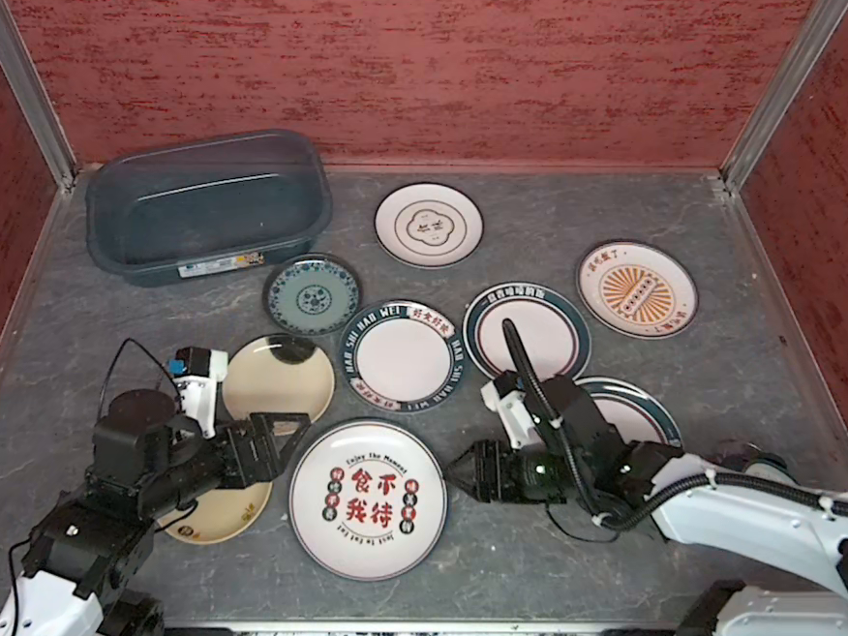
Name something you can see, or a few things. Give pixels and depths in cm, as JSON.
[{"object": "large white plate red characters", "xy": [367, 499], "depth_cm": 86.8}, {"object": "white plate orange sunburst", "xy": [640, 288], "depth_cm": 108.4}, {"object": "blue translucent plastic bin", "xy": [154, 214], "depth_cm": 118.4}, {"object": "white plate green HAO SHI rim", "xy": [397, 356], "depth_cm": 100.4}, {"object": "small teal patterned plate", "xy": [311, 293], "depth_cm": 107.5}, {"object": "white plate flower outline", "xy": [429, 225], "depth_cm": 116.2}]
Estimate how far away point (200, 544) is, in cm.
83.3
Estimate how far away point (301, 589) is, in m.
0.808
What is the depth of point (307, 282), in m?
1.087
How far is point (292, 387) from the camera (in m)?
0.970
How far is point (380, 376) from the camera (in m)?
0.978
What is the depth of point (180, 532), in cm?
83.5
